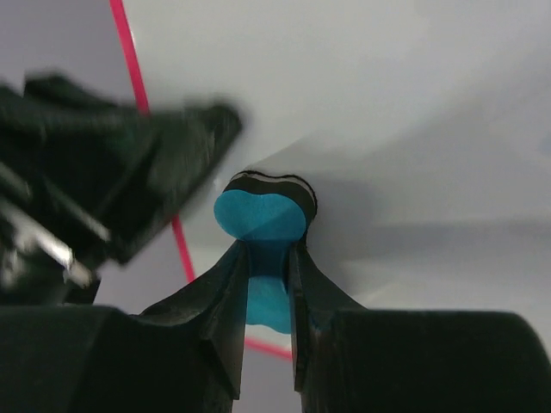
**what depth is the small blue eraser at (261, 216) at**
Maybe 12.4 cm.

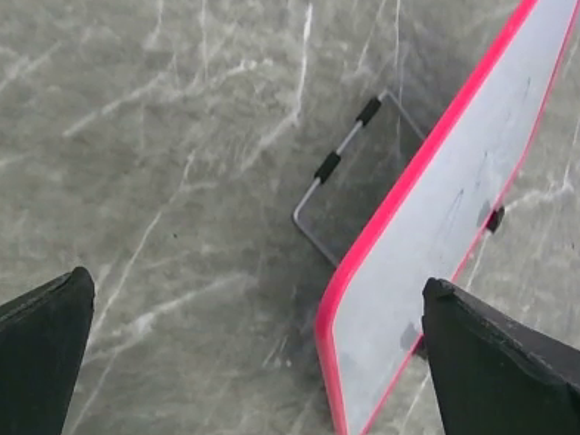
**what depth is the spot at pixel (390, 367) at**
Maybe 42.6 cm.

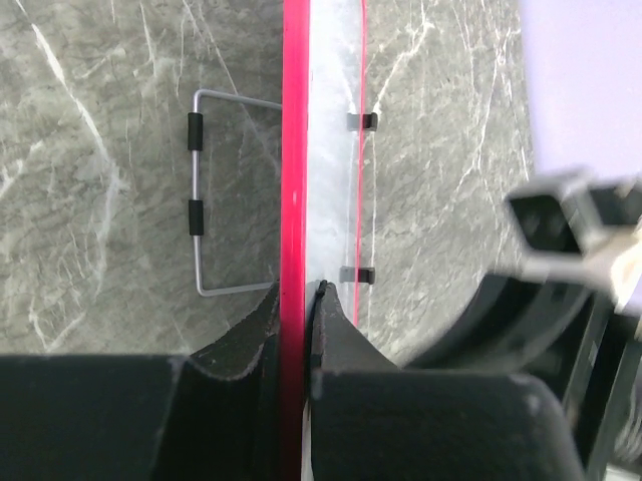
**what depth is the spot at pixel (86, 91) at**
Maybe 24.2 cm.

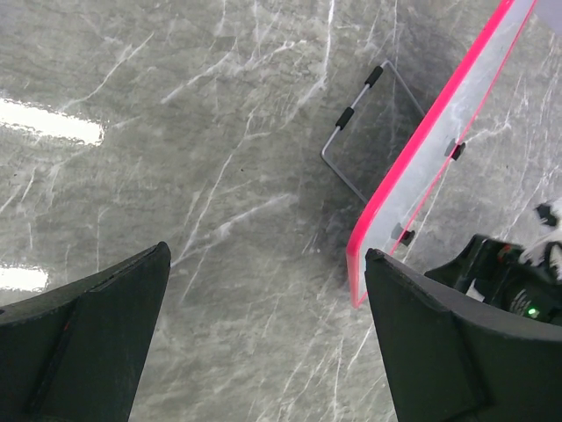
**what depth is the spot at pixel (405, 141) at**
Maybe 45.5 cm.

